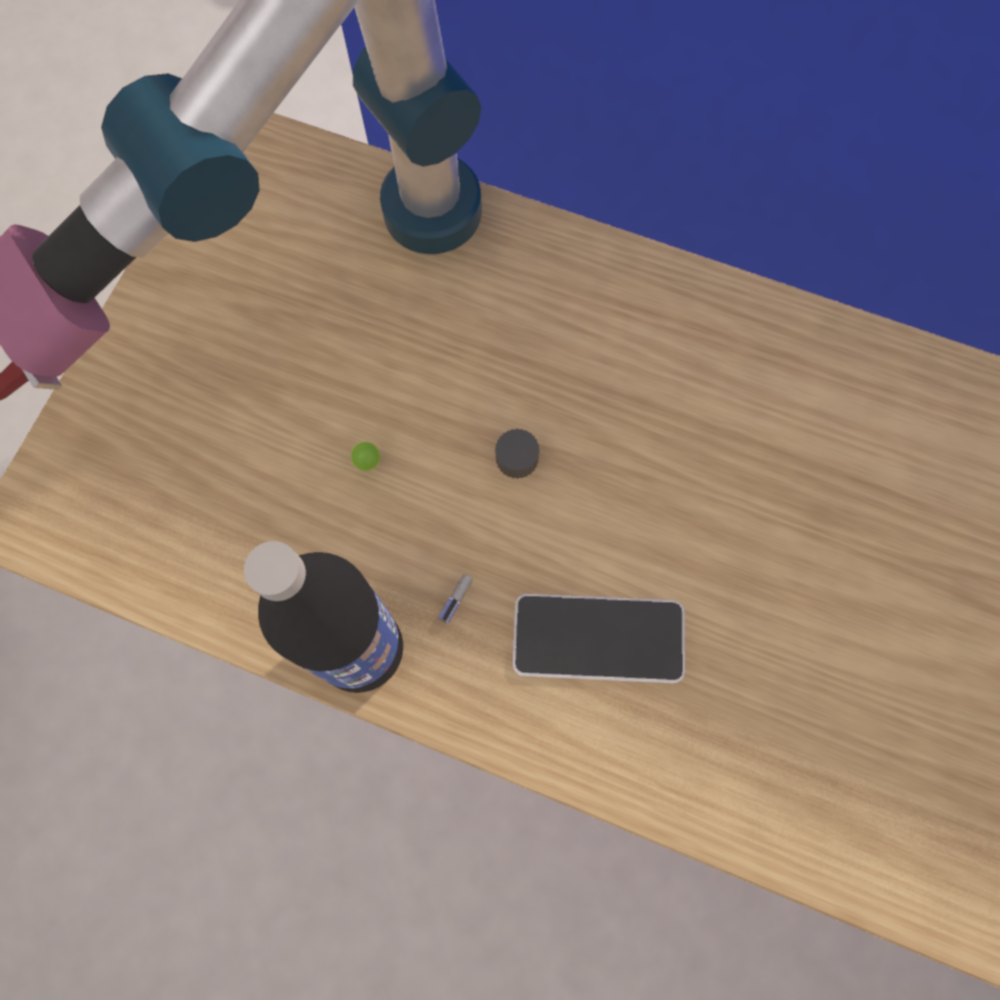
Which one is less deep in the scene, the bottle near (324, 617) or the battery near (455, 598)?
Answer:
The bottle, I think.
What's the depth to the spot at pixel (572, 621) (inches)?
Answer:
Maybe 30.9 in.
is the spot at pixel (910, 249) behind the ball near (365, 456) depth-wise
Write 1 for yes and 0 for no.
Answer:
1
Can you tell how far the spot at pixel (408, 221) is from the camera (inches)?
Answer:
That's 34.4 in.
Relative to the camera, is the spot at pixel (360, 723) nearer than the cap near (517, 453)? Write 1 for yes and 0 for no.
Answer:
0
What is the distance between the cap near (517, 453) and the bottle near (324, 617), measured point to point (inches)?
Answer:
Close to 11.7 in.
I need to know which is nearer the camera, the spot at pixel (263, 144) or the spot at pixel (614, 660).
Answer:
The spot at pixel (614, 660), I think.
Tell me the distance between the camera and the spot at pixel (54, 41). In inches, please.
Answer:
That's 85.5 in.
